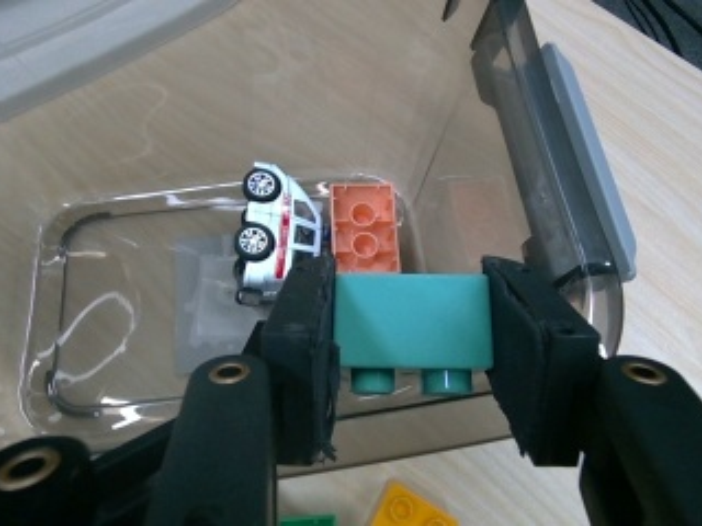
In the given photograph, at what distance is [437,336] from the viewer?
0.294ft

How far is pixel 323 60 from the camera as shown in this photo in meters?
0.303

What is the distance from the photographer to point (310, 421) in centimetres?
7.4

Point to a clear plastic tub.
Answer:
(549, 143)

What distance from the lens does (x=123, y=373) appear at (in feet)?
0.754

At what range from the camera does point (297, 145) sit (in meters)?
0.279

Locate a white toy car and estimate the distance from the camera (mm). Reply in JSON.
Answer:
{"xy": [273, 231], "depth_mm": 209}

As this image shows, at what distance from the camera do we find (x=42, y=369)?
0.230m

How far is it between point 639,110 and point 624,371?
298 mm

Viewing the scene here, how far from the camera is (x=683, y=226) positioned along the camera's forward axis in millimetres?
268

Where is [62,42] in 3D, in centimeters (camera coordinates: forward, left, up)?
(29.1, 17.3, 13.3)

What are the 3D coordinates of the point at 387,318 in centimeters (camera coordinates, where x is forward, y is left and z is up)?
(9.2, -0.7, -1.1)

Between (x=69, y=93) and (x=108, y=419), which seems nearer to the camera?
(x=108, y=419)

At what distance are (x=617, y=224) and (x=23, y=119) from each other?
1.019 feet

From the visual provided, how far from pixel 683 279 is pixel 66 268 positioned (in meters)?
0.330

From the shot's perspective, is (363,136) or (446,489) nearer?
(446,489)

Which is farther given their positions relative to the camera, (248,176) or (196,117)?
(196,117)

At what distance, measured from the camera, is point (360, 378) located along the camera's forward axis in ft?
0.292

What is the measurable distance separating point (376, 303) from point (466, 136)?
116 millimetres

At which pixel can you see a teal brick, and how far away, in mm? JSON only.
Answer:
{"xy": [409, 318], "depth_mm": 92}

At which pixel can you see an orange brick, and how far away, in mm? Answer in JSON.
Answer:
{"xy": [365, 231], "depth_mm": 232}
